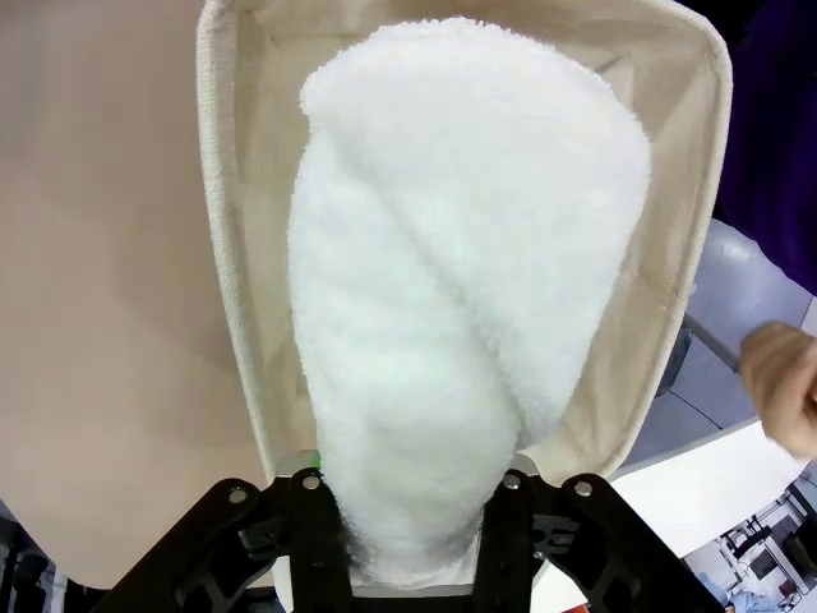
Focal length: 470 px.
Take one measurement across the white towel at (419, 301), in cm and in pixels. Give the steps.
Real span ≈ 6.5 cm
Edges: (291, 290), (599, 318)
Span in the image = √((599 − 291)² + (318 − 290)²) = 309 px
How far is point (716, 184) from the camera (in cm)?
19.2
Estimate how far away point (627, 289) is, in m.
0.261
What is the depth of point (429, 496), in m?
0.099
